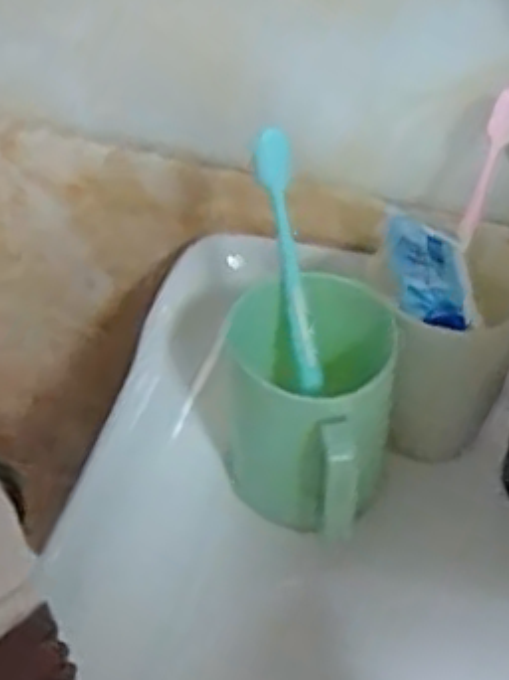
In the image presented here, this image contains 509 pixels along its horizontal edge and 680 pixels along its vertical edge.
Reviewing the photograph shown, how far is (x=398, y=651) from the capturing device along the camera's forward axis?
571 mm

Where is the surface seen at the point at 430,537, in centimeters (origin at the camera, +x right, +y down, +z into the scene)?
(8.9, 10.0, 57.7)

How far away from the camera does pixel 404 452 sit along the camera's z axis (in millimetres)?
595

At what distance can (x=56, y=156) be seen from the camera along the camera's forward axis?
679 millimetres

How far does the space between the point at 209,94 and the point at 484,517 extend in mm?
259

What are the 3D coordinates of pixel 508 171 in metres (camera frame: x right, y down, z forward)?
(0.133, -0.088, 0.605)

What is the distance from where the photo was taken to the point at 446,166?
1.953 ft

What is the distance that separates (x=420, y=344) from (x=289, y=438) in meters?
0.081

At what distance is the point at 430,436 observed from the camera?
0.580 meters

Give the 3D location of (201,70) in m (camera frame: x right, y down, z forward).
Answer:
(-0.027, -0.137, 0.602)

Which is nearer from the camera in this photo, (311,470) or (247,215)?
(311,470)

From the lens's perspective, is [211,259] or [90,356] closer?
[211,259]

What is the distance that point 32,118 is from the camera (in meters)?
0.663

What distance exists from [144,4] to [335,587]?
0.306 m

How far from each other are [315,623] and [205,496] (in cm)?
8.7

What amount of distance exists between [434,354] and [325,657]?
0.165 meters

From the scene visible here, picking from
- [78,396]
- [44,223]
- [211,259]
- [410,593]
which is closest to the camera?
[410,593]

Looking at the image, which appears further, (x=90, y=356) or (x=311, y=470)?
(x=90, y=356)

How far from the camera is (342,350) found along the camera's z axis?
0.554 metres

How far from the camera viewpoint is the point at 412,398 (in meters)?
0.565

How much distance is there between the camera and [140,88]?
0.621 meters

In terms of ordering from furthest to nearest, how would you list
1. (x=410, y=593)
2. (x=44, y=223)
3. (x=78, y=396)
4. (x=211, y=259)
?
(x=78, y=396) → (x=44, y=223) → (x=211, y=259) → (x=410, y=593)

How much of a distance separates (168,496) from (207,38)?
0.236m
